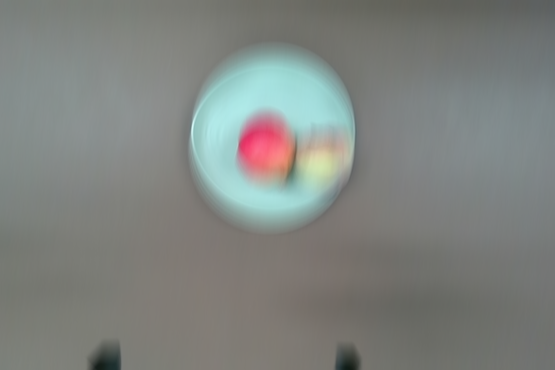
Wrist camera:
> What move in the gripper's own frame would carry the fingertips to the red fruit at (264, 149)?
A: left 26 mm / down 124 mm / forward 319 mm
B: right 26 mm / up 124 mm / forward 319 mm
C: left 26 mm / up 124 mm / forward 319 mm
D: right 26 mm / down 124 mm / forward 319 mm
B
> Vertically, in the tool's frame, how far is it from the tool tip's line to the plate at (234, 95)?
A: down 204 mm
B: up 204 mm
B
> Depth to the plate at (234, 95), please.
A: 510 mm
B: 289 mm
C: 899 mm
A
